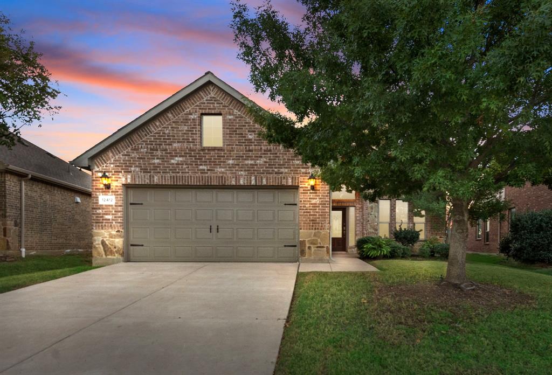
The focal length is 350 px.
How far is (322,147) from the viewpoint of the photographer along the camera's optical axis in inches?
253

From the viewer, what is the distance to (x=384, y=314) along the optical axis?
17.1ft

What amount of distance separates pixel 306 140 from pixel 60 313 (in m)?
4.94

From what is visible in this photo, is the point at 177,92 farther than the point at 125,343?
Yes

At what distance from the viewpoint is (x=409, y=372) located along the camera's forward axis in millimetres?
3520

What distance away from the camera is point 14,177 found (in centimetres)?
1431

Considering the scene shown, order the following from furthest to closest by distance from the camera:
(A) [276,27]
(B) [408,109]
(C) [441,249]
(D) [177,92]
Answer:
(C) [441,249]
(D) [177,92]
(A) [276,27]
(B) [408,109]

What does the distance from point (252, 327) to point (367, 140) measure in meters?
3.84

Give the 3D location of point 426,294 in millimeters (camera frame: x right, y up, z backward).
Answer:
(2621, -1877, -6137)

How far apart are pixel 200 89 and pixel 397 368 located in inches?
375

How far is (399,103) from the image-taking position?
17.0ft

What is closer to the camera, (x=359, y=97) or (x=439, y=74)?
(x=439, y=74)

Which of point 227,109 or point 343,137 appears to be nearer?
point 343,137

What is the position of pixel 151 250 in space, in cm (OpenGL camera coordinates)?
(-391, -198, -1107)

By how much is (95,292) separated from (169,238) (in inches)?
164

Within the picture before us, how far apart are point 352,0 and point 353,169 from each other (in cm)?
263

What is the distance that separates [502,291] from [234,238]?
7109mm

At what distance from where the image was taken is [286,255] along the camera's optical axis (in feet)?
36.0

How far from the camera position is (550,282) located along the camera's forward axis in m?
7.77

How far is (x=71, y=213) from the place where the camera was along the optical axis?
1825 centimetres

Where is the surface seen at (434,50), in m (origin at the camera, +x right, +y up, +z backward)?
(2.07, 1.79, -4.59)

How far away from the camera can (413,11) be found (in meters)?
4.74

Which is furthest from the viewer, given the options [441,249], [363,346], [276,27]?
[441,249]
